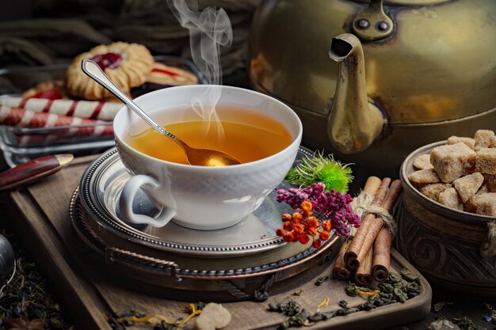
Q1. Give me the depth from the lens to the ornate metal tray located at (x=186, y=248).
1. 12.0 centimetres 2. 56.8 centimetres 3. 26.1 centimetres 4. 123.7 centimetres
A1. 2. 56.8 centimetres

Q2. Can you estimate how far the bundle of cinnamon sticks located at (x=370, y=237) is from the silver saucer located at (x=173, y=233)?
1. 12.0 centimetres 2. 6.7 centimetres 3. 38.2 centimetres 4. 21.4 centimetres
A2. 1. 12.0 centimetres

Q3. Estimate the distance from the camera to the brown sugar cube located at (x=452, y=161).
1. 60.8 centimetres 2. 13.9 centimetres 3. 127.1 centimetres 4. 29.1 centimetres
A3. 1. 60.8 centimetres

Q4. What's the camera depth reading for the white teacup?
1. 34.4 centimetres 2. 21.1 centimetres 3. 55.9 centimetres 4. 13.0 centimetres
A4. 3. 55.9 centimetres

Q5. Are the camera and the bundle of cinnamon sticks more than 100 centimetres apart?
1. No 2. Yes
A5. 1. No

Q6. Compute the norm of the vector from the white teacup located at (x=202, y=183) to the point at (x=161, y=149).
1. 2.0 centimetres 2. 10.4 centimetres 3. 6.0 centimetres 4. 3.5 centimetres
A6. 3. 6.0 centimetres

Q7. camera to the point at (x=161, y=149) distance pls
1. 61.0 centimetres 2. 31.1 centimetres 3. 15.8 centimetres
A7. 1. 61.0 centimetres

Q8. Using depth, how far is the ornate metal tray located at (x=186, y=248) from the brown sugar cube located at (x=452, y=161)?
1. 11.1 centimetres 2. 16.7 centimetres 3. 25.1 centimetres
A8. 2. 16.7 centimetres

